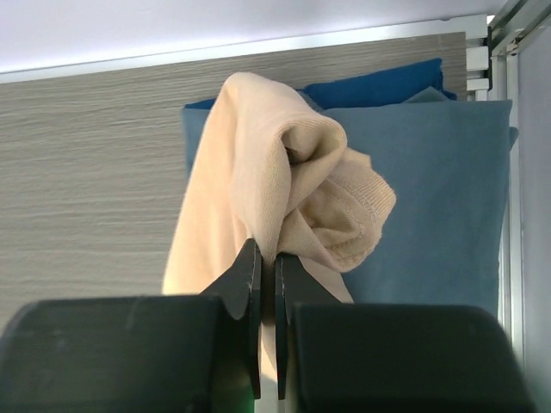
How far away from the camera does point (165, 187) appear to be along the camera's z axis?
0.358 meters

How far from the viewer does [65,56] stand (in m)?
0.372

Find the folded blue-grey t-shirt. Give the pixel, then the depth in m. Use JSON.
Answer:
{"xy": [430, 199], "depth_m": 0.256}

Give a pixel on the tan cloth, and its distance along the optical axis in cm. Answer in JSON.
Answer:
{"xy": [259, 171], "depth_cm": 12.5}

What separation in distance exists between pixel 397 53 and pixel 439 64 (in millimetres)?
53

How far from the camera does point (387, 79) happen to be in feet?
0.929

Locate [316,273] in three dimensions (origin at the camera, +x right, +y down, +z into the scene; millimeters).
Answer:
(13, 22, 109)

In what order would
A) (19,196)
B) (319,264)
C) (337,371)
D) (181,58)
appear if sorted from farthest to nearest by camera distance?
(19,196) → (181,58) → (319,264) → (337,371)

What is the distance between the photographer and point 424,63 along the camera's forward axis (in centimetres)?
27.3

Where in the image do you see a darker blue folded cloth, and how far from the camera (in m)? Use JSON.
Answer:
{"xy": [379, 86], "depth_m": 0.284}

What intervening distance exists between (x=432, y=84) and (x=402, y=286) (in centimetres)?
16.3

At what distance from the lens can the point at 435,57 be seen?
0.300 m

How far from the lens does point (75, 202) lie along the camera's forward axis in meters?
0.379

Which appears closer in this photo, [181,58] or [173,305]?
[173,305]

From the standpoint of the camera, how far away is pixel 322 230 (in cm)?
13.7

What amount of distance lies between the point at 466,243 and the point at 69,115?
1.382ft

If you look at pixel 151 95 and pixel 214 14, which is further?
pixel 151 95

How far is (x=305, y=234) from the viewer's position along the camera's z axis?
12.5cm

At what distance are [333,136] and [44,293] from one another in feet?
1.357

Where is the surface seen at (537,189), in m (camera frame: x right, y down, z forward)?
(0.227, -0.014, 0.290)
